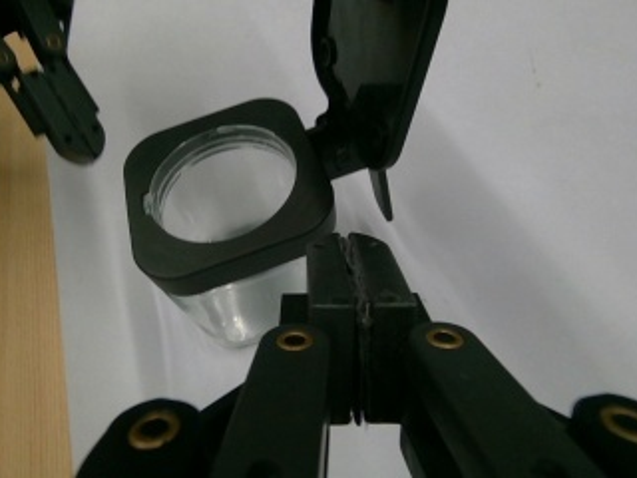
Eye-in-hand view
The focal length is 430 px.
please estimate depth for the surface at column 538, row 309 roughly 210 millimeters
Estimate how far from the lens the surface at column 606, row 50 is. roughly 293 millimeters
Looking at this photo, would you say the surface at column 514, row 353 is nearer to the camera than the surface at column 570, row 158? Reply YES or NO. YES
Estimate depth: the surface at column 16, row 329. roughly 251 millimeters
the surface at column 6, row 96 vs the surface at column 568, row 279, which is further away the surface at column 6, row 96
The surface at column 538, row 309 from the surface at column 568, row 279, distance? roughly 23 millimeters
